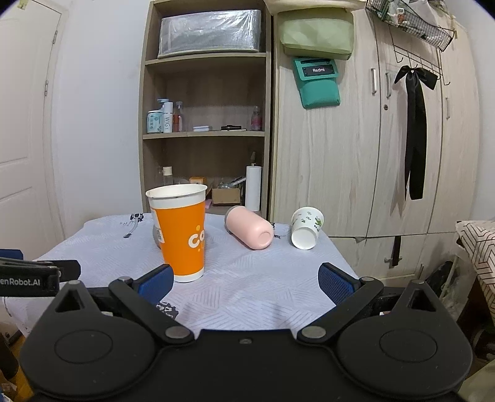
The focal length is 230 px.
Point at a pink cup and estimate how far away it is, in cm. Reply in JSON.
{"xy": [250, 227], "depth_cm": 42.6}
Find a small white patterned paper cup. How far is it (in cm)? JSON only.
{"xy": [306, 227], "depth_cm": 43.2}
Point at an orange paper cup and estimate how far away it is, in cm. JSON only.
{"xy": [181, 232], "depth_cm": 29.8}
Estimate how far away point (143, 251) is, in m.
0.403
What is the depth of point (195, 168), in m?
1.082
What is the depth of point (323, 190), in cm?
76.7
